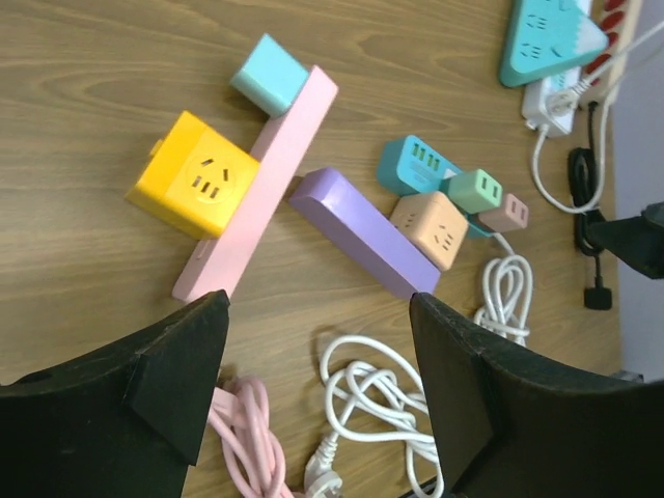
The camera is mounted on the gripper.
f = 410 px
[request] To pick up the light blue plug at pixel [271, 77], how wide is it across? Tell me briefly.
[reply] Somewhere near 0.041 m.
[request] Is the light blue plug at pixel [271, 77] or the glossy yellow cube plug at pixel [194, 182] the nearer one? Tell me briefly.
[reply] The glossy yellow cube plug, I think.
